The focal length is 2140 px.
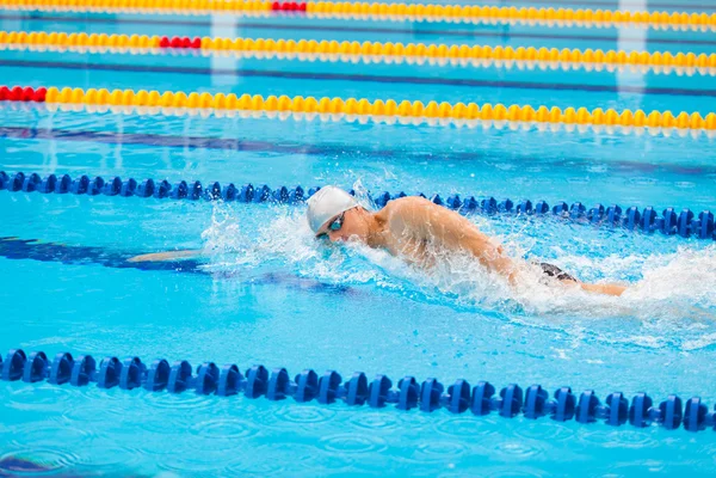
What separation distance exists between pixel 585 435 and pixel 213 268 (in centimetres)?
321

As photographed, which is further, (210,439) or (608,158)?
(608,158)

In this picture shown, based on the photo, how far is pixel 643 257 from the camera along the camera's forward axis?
9.37 m

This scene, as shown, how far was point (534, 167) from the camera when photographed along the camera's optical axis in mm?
12234

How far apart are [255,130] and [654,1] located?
10.9 m

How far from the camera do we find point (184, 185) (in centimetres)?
1094

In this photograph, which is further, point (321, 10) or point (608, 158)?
point (321, 10)

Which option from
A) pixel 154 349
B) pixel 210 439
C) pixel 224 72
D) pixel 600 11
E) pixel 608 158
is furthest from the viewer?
pixel 600 11

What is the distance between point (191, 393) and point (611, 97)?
968 cm

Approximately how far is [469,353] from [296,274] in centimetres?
179

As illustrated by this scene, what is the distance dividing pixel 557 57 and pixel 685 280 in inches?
412

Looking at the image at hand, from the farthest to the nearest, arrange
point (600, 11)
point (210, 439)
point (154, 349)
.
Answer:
point (600, 11)
point (154, 349)
point (210, 439)

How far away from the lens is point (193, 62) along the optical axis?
1812 cm

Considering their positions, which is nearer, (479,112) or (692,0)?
(479,112)

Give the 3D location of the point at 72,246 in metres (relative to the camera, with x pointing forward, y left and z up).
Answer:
(9.59, 1.28, -0.03)

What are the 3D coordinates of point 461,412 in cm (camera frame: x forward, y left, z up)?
(642, -31, -52)

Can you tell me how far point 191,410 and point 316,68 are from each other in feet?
37.5

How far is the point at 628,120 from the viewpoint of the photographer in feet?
46.9

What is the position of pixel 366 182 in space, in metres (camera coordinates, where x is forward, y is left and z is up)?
(11.38, -0.05, 0.30)

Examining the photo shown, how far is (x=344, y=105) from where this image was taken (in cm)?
1463

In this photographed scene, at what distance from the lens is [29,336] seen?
24.8ft

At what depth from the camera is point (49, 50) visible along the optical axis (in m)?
18.8

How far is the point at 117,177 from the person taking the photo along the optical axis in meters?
11.1
